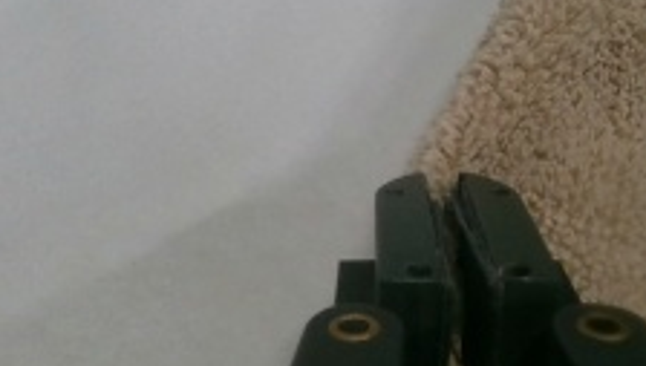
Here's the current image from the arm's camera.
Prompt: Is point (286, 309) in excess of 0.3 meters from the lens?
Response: No.

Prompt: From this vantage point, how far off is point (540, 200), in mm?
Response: 114 millimeters.

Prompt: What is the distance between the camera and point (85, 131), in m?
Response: 0.13 meters.

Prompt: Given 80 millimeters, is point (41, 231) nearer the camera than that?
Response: No.

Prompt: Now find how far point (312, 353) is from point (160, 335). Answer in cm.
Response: 5 centimeters.

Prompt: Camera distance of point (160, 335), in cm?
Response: 11 centimeters.

